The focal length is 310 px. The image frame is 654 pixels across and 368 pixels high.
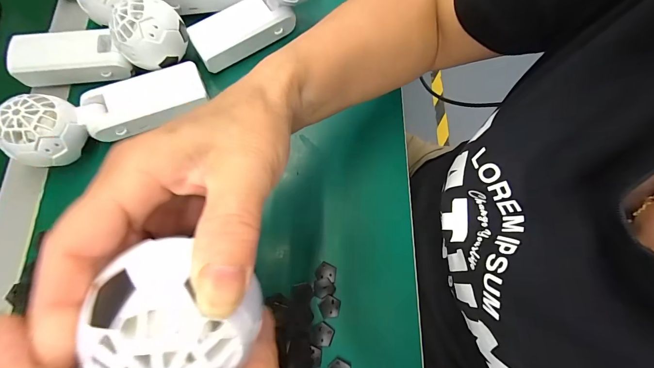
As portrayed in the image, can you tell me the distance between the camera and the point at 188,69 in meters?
0.302

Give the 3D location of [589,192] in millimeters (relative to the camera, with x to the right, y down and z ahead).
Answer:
(135, 4, 160)

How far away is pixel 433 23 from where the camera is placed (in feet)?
0.783

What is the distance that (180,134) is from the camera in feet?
0.411

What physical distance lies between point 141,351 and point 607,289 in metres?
0.192

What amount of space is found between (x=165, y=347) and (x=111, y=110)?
0.258 m

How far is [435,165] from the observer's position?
0.412m

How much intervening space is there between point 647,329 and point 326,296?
0.654 ft

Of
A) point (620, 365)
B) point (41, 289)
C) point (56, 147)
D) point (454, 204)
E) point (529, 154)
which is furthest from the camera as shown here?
point (56, 147)

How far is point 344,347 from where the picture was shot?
0.866 ft

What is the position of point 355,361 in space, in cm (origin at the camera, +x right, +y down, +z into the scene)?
(2.4, 14.8, 26.1)

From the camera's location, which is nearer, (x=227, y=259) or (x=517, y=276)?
(x=227, y=259)

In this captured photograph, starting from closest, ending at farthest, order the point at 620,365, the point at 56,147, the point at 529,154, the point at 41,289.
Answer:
the point at 41,289 → the point at 620,365 → the point at 529,154 → the point at 56,147

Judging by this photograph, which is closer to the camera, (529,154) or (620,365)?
(620,365)

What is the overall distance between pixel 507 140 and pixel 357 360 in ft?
0.678

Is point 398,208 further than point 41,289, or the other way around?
point 398,208

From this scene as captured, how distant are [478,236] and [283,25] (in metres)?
0.278

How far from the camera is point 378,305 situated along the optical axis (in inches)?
10.64

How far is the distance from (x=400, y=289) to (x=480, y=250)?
98 mm

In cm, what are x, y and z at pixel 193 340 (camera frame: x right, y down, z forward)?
(-4.3, 5.1, 10.1)

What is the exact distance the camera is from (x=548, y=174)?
0.176 metres

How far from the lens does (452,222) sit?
22.6 centimetres

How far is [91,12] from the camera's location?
31.2 cm
